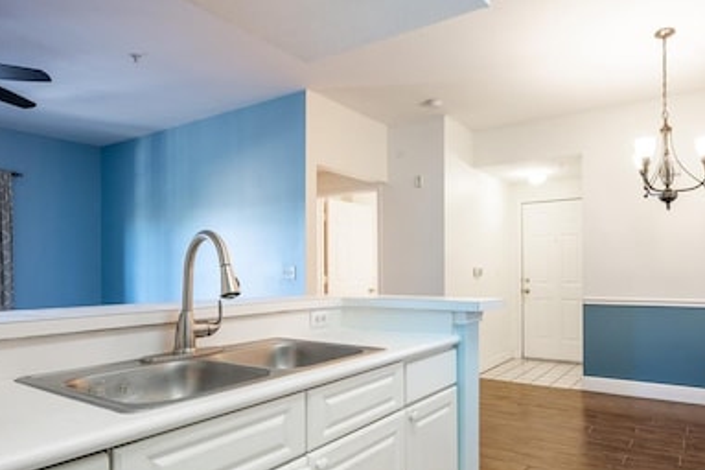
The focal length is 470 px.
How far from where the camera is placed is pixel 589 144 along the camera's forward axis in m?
4.23

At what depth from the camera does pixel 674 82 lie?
11.6ft

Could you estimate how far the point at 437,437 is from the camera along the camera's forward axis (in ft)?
5.47

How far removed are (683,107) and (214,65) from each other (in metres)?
3.84

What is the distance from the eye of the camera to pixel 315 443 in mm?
1217

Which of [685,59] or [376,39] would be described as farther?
[685,59]

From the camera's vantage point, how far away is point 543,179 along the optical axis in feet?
17.1

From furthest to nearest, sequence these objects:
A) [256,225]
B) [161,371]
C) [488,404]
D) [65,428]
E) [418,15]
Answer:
[256,225], [488,404], [418,15], [161,371], [65,428]

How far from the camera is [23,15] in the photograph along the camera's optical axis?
3220 mm

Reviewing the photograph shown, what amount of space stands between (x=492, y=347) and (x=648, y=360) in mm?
1655

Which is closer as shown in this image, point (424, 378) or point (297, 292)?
point (424, 378)

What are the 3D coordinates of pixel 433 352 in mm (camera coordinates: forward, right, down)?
(1683, 311, 439)

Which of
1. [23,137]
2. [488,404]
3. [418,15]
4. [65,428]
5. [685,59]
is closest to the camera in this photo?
[65,428]

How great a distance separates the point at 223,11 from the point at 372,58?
1449 mm

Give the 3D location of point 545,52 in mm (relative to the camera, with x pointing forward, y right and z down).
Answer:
(3192, 1368, -1260)

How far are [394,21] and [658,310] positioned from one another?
3.41 metres

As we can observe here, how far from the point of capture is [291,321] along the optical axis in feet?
6.63

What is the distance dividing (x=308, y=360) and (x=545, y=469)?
5.62 feet

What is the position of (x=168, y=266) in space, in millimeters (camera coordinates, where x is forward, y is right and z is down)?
(5290, -1841, 356)

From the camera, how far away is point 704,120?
364 cm

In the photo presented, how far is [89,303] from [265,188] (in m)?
3.03

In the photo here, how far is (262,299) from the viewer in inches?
82.1

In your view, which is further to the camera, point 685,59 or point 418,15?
point 685,59
